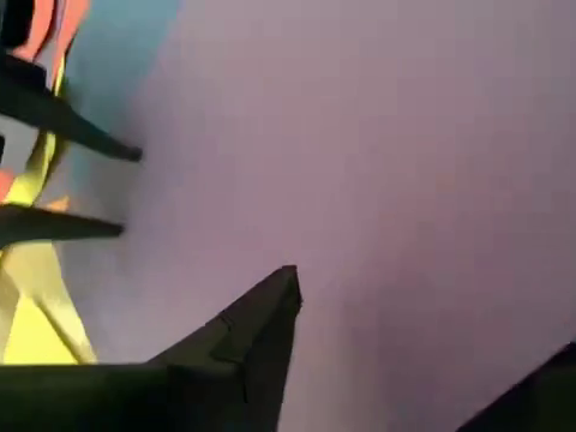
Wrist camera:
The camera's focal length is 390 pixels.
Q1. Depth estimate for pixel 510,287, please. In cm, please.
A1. 10.1 cm or so.

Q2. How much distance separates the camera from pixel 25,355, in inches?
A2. I'd say 11.9 in.

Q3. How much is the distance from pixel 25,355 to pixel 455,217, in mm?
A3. ~326 mm

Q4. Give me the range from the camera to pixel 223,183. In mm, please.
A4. I'd estimate 178 mm.

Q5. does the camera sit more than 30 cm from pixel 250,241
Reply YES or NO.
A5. NO

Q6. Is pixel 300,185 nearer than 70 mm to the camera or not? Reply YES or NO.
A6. NO

